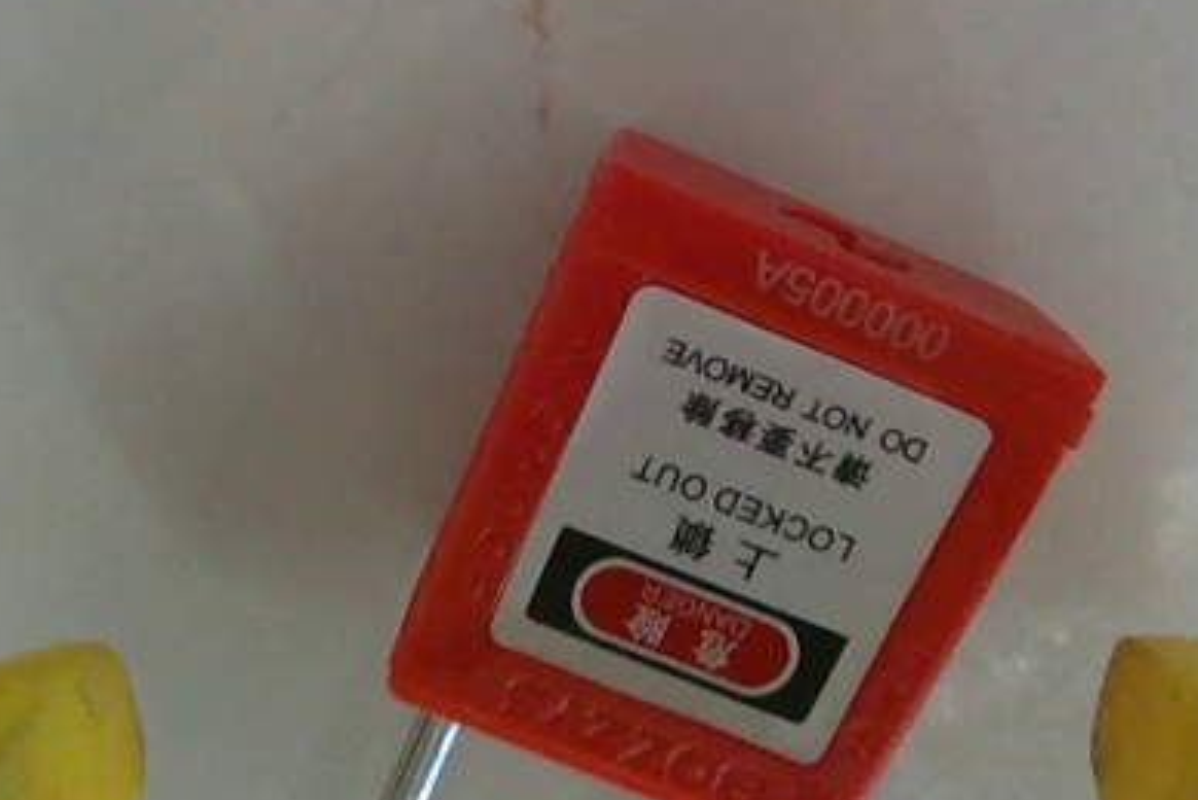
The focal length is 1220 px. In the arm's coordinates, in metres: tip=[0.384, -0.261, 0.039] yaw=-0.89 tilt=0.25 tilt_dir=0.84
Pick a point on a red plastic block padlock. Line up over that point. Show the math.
Red plastic block padlock: at (773, 443)
Where the gripper would land: (614, 706)
Offset right in the image: about 0.012 m
Offset up in the image: about 0.023 m
Image right, in the arm's axes = (cos(yaw), sin(yaw)) = (cos(-0.89), sin(-0.89)) = (0.629, -0.777)
Image up, in the arm's axes = (-sin(yaw), cos(yaw)) = (0.777, 0.629)
Move = offset right * image right + offset up * image up = 0.012 * (0.629, -0.777) + 0.023 * (0.777, 0.629) = (0.025, 0.005) m
Goal = tip + move = (0.384, -0.261) + (0.025, 0.005) = (0.409, -0.256) m
Length of the move = sqrt(0.025^2 + 0.005^2) = 0.025 m
Lined up before the move (within 0.02 m)? 0.025 >= 0.02, so no
